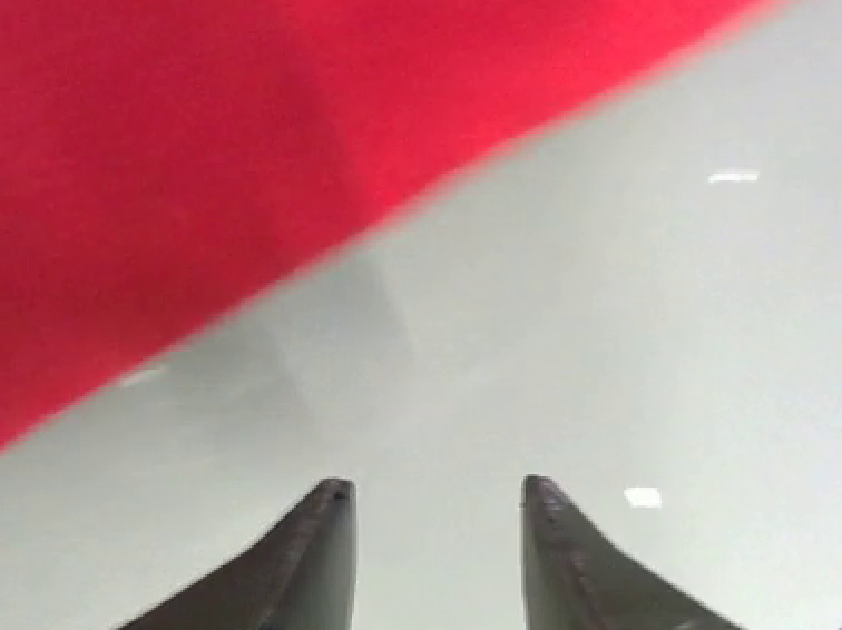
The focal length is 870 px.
1. Follow the gripper's pointing line: does it get within 1.1 inches of the red t-shirt seen at (154, 52)? Return a boolean.
false
2. Tell me the along-axis distance from the gripper's tips to the red t-shirt seen at (154, 52).
approx. 2.3 inches
